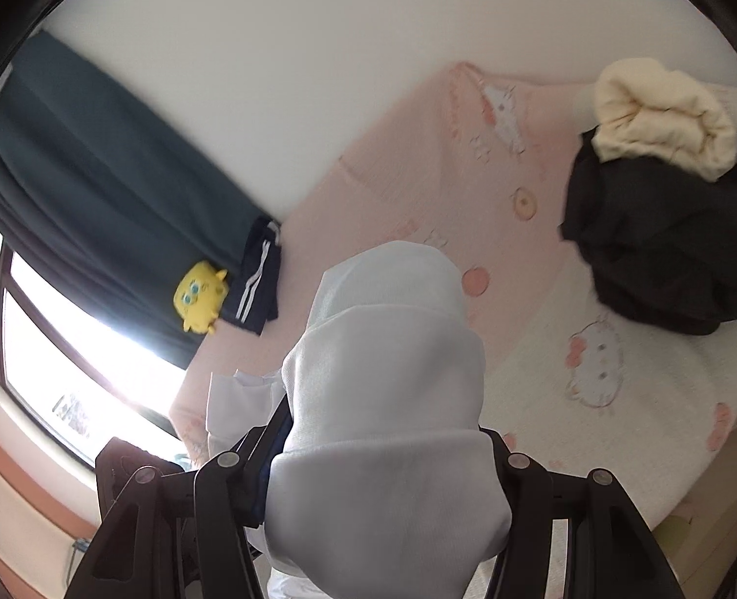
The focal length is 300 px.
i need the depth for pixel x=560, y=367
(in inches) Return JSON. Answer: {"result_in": 15.2}
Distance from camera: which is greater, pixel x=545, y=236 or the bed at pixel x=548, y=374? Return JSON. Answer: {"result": "pixel x=545, y=236"}
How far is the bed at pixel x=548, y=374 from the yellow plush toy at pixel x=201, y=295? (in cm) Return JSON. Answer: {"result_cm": 81.9}
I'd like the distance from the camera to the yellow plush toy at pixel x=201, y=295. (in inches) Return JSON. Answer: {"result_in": 28.9}
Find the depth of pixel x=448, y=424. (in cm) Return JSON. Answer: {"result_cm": 8.0}
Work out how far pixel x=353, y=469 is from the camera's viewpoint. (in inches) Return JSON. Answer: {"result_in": 2.6}
